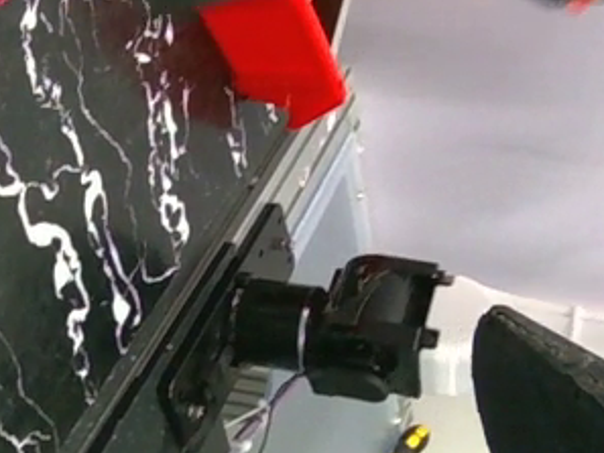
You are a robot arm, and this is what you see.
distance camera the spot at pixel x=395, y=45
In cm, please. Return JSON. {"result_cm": 78.4}
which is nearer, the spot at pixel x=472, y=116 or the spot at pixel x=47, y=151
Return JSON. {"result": "spot at pixel x=47, y=151"}
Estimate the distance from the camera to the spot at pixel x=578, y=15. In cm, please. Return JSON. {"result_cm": 71.2}
